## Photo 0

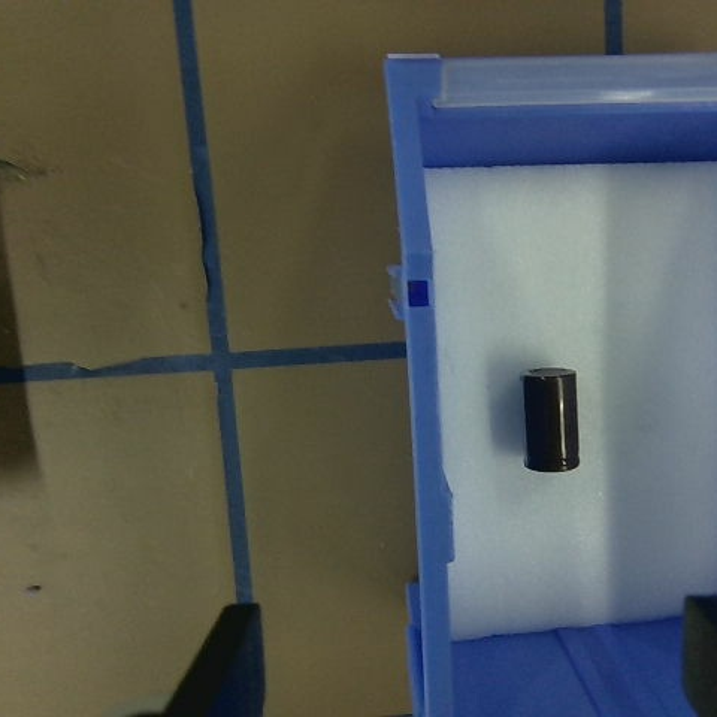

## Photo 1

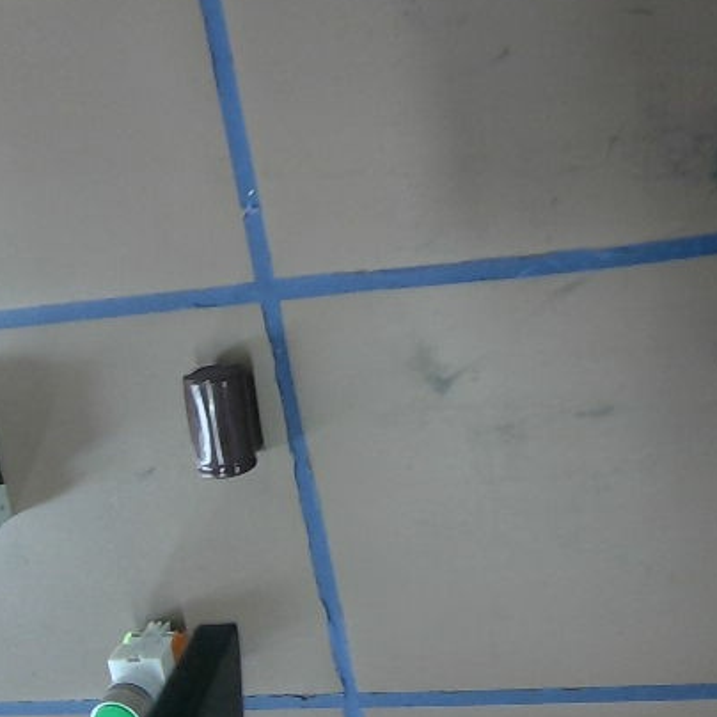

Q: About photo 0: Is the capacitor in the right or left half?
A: right
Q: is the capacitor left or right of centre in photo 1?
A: left
